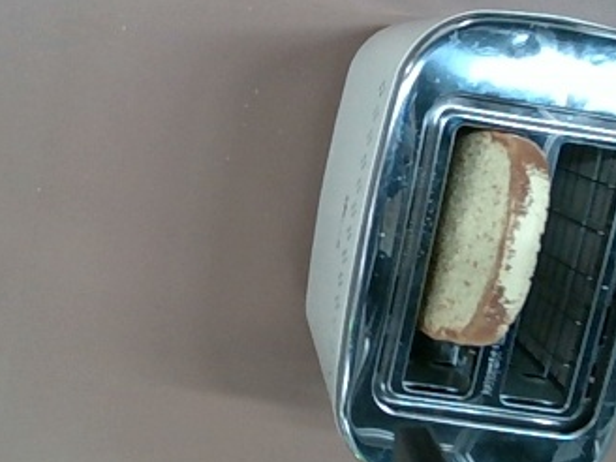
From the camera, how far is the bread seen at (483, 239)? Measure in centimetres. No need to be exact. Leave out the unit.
35

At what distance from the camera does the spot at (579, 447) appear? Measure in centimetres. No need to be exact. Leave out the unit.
40

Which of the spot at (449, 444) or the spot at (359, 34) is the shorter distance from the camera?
spot at (449, 444)

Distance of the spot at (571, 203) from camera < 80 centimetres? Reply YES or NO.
YES.

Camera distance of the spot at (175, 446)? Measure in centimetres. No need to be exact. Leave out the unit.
57

